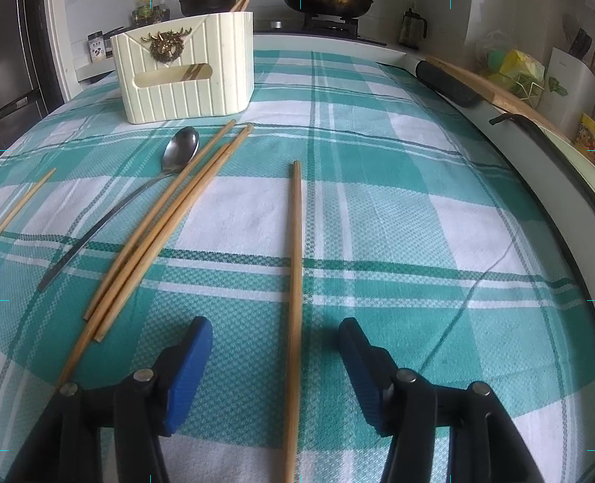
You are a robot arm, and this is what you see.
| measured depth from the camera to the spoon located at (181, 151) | 19.8 cm. |
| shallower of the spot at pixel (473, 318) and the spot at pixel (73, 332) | The spot at pixel (73, 332). |
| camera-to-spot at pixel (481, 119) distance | 30.8 cm. |
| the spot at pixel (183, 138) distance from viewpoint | 19.9 cm. |
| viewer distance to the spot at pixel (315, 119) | 28.2 cm. |
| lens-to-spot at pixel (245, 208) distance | 17.6 cm. |
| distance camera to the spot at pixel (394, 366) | 8.0 cm. |
